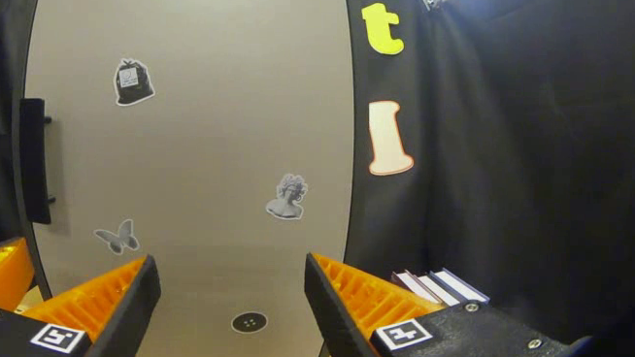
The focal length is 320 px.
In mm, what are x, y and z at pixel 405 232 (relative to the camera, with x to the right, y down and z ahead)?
(337, 235, 1131)

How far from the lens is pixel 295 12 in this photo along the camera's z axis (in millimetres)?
277

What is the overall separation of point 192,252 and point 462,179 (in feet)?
2.97

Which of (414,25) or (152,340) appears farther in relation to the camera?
(414,25)

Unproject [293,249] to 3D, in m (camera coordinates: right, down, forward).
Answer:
(-0.022, 0.089, 0.334)

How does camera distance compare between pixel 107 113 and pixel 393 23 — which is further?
pixel 393 23

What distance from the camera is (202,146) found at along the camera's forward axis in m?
0.28

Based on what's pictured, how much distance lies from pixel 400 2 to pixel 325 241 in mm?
1506

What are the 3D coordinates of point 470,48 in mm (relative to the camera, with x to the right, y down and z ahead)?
(590, -476, 942)

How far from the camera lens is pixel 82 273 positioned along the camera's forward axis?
280mm

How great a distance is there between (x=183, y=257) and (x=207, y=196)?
0.09 m

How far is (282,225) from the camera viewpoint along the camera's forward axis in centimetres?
32.3

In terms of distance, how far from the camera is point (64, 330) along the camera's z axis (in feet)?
0.21

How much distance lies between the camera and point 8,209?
0.63 metres

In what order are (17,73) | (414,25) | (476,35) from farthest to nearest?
(414,25) → (476,35) → (17,73)

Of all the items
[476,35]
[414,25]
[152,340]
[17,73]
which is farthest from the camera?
[414,25]

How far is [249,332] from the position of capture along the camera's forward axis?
35.1 cm

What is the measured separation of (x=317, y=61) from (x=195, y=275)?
0.29 m

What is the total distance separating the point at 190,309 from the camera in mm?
325

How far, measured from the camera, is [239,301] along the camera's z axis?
33.6cm

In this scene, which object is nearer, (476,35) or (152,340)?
(152,340)

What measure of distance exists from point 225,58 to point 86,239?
275mm

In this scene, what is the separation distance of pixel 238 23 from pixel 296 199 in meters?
0.21
